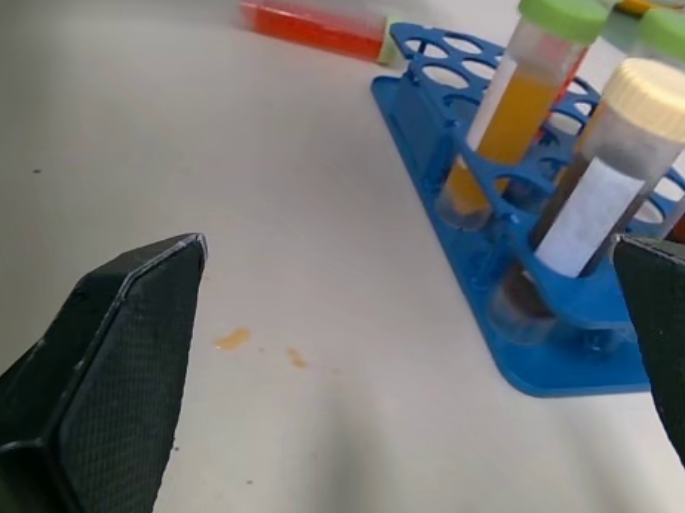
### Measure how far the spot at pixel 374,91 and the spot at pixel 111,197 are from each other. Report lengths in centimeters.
19.1

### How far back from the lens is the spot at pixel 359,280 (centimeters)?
24.8

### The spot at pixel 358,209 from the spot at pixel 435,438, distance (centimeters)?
12.1

